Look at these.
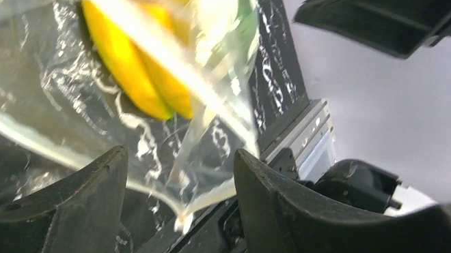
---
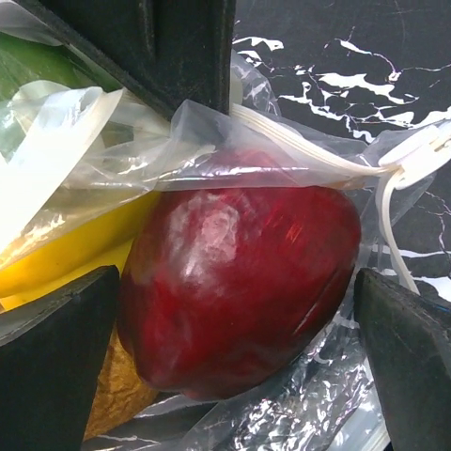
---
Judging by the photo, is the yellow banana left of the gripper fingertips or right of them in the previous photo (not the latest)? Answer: Left.
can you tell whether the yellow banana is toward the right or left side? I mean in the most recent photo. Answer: Left.
